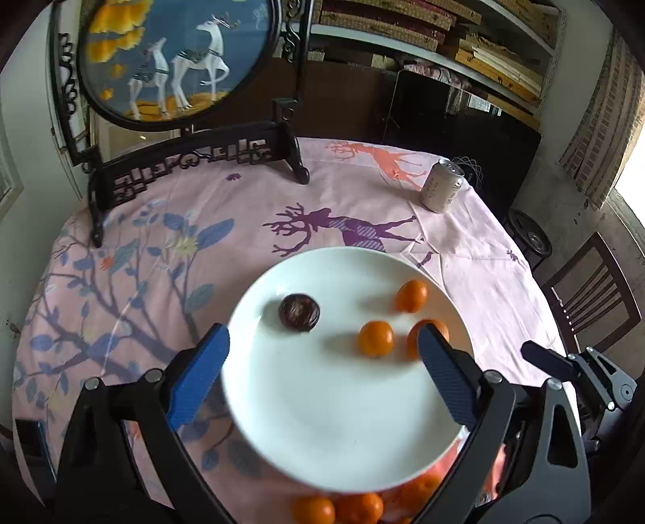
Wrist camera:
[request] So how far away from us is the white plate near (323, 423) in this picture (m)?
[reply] I'd estimate 0.186 m.
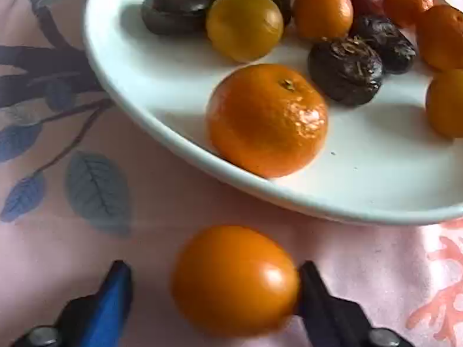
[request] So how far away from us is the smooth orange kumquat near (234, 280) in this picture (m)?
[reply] I'd estimate 0.097 m.
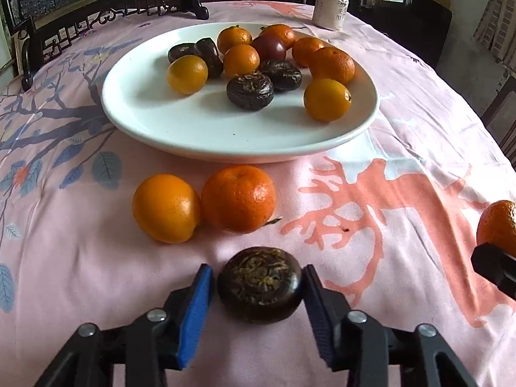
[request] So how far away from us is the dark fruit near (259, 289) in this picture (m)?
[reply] I'd estimate 0.103 m.
